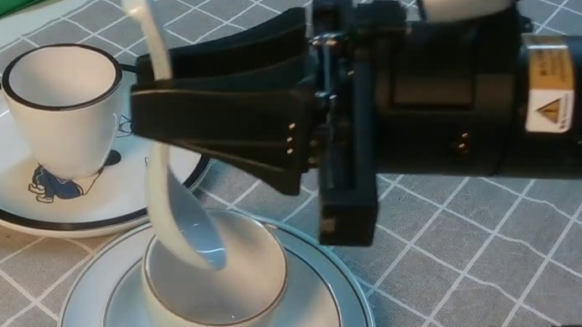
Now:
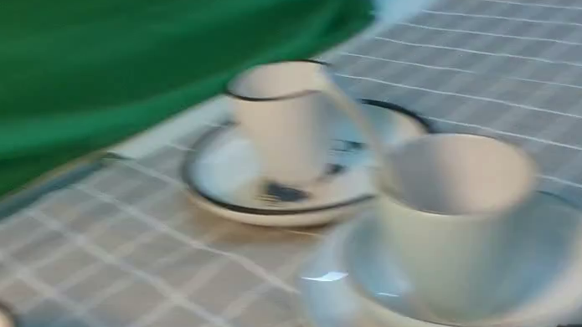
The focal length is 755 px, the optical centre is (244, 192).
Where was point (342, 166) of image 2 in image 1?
[123, 154]
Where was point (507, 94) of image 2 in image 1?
hidden
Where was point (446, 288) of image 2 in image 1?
out of view
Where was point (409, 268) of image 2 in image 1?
out of view
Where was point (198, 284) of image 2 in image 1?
out of view
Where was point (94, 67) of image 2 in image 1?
out of view
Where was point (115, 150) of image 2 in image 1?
out of view
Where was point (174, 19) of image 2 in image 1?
out of view
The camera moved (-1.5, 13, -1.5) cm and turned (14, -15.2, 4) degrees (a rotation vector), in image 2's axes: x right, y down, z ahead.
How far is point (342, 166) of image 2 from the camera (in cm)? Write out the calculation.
In image 1: (123, 154)
Lens distortion: small
Corrected for the turn = (123, 154) rotated by (-14, 15.2, -4) degrees = (329, 343)
Shift in y = 343 - 166 = 177 px
Pixels from centre = 343 - 192 = 151 px
Depth = (focal length * move down - pixels from centre * move ahead) / shift = (755 * 13 - 151 * (-1.5)) / 177 = (9815 - (-226.5)) / 177 = 10041.5 / 177 = 56.7 cm
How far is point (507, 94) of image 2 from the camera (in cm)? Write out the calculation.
In image 1: hidden, so can't triangulate
Depth ≈ 64.0 cm
